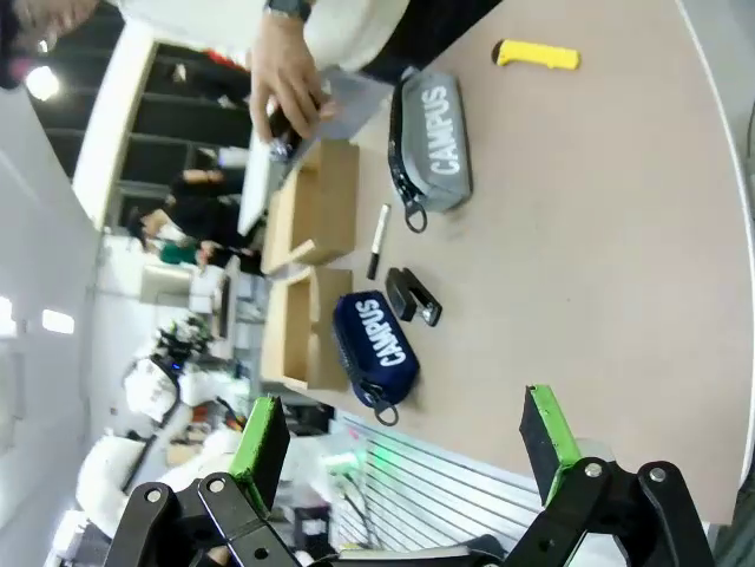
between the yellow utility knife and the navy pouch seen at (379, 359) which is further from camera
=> the navy pouch
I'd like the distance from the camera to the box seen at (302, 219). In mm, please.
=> 1023 mm
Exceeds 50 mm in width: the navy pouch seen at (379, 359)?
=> yes
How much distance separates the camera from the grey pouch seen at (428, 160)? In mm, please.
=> 534 mm
